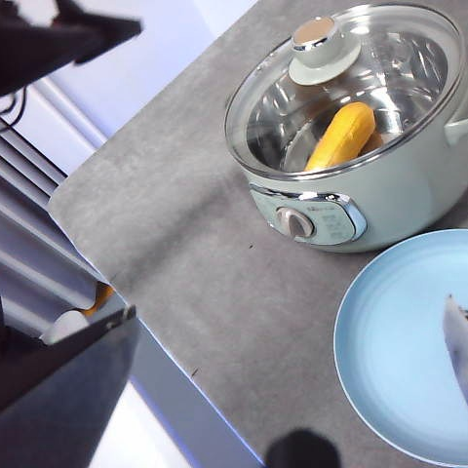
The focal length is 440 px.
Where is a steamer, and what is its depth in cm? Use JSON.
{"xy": [414, 186], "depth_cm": 37.7}
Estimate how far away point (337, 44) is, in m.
0.380
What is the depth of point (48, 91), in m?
1.346
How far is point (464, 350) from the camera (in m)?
0.119
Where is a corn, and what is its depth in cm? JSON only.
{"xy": [338, 136], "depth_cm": 45.8}
